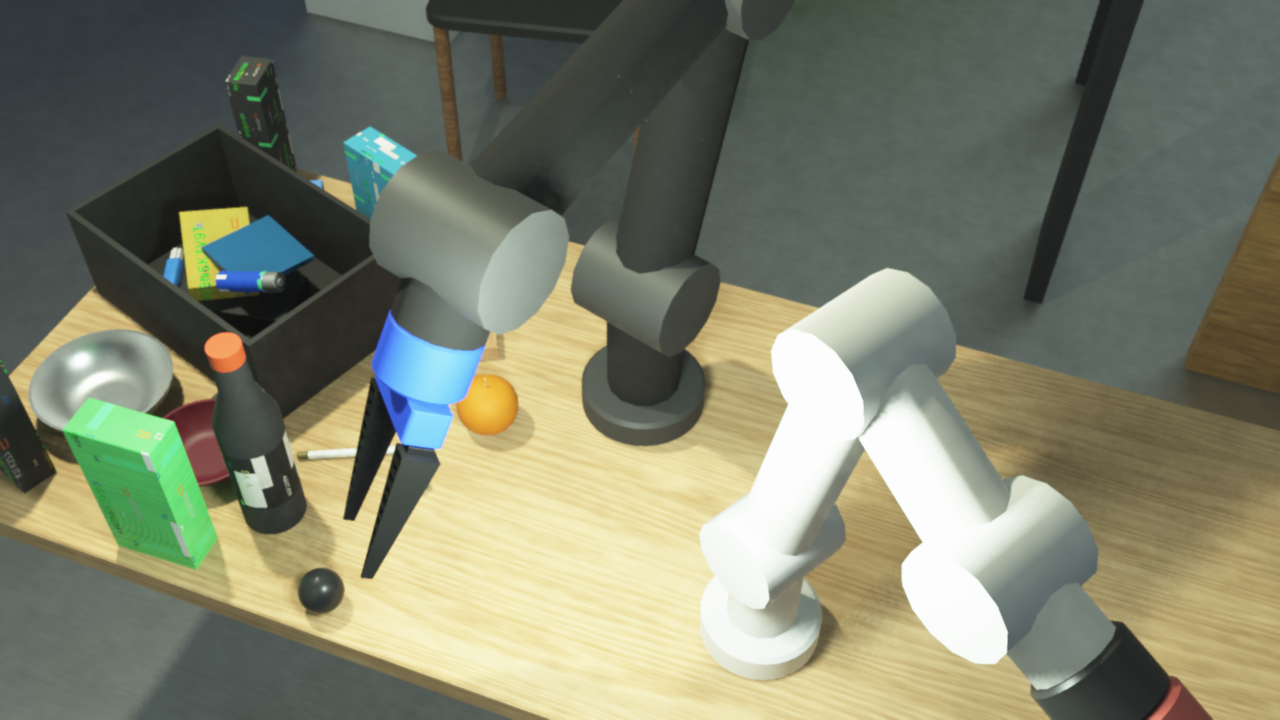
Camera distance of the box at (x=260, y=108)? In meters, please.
It's roughly 1.46 m from the lens.
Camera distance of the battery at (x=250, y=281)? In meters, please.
It's roughly 1.33 m from the lens.
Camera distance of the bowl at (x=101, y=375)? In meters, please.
It's roughly 1.38 m from the lens.
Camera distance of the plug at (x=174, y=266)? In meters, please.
It's roughly 1.43 m from the lens.
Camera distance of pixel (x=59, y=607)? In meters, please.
It's roughly 2.08 m from the lens.
